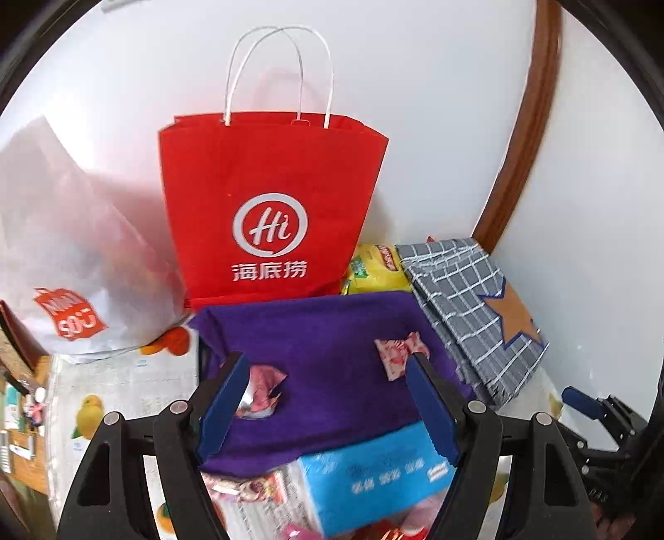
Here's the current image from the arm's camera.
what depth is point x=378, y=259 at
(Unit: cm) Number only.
44.7
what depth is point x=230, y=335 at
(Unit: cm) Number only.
33.0
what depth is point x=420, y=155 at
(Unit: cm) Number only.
40.4
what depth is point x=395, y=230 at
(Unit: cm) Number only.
51.4
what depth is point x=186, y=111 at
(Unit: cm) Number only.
23.1
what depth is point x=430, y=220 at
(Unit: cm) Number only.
53.1
